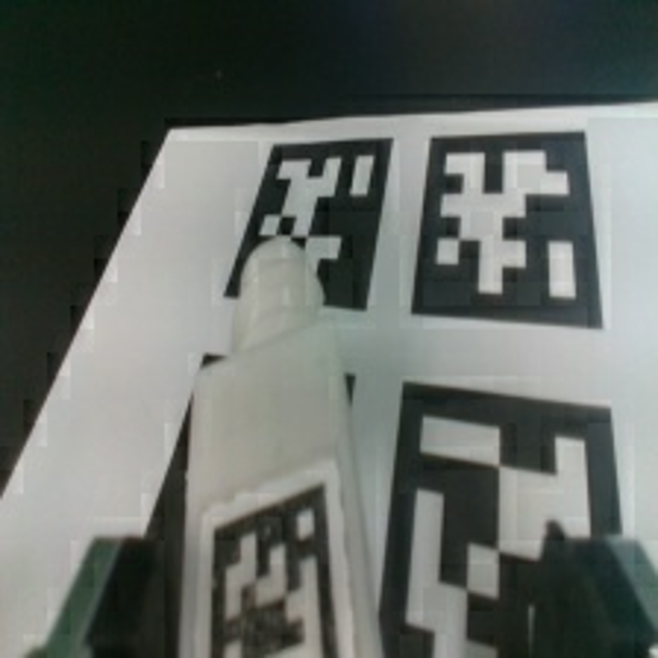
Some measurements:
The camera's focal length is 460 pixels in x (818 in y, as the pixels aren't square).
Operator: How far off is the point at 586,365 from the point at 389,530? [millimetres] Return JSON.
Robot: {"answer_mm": 53}
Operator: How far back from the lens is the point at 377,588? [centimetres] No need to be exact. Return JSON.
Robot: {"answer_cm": 10}
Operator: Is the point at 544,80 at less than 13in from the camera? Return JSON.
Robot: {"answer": true}
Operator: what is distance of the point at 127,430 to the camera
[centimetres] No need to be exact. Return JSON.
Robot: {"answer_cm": 13}
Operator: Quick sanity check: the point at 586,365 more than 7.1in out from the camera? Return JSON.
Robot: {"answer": false}
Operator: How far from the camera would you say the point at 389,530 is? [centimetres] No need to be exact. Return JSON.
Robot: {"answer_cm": 11}
